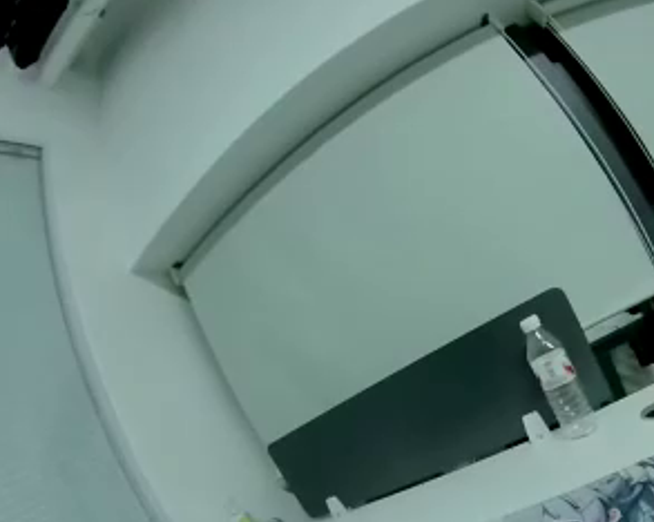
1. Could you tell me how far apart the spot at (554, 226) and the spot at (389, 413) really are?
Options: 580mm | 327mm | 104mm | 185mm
580mm
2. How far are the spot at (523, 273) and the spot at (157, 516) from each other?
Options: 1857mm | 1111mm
1111mm
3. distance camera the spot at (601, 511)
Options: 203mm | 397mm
203mm
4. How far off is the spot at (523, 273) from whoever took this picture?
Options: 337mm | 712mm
712mm
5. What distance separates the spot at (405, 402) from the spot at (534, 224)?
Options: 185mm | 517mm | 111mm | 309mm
517mm
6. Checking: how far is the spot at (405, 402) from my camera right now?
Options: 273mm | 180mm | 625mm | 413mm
625mm
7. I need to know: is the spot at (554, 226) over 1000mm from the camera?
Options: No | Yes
No
